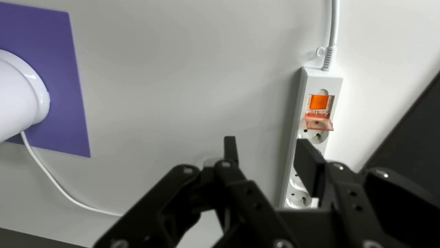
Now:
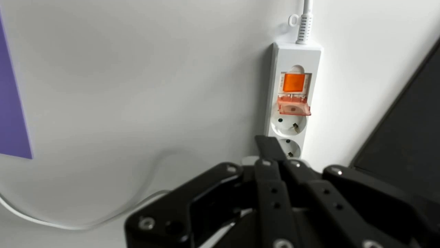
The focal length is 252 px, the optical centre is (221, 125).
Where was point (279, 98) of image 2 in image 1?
[306, 114]
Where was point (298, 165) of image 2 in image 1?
on the gripper
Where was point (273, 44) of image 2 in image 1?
[301, 69]
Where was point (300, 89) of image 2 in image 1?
[324, 107]
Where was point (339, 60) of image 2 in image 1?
[357, 82]
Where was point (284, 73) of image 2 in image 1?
[311, 95]
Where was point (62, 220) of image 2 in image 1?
[110, 207]
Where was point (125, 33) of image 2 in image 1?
[176, 57]
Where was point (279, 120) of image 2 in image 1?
[305, 130]
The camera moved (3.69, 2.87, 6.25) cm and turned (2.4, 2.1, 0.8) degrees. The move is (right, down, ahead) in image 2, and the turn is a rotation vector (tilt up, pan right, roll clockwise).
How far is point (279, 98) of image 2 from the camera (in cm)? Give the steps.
In image 1: (306, 114)
Lens distortion: small
Corrected for the turn = (306, 114) rotated by (-2.4, -2.1, -0.8) degrees = (296, 124)
Shift in y = 124 - 98 = 26 px
Pixels from centre = 124 - 125 = -1 px
Depth = (focal length * move down - pixels from centre * move ahead) / shift = (252 * 2.87 - (-1) * 6.25) / 26 = (723.24 - (-6.25)) / 26 = 729.49 / 26 = 28.1 cm
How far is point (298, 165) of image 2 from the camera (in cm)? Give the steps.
In image 1: it moves with the camera, so can't triangulate
Estimated depth ~ 12.6 cm
